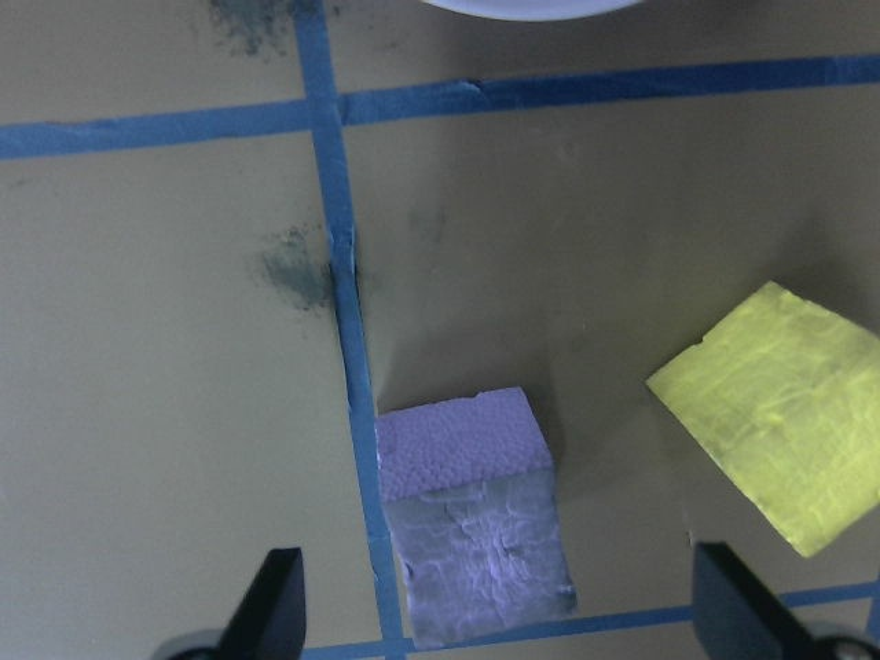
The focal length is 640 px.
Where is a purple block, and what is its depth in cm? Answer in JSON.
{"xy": [473, 516], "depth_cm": 20.4}
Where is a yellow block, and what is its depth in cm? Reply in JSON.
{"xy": [774, 413], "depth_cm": 20.2}
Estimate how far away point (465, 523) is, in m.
0.20
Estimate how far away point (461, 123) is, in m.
0.22
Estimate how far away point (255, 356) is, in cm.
24.2
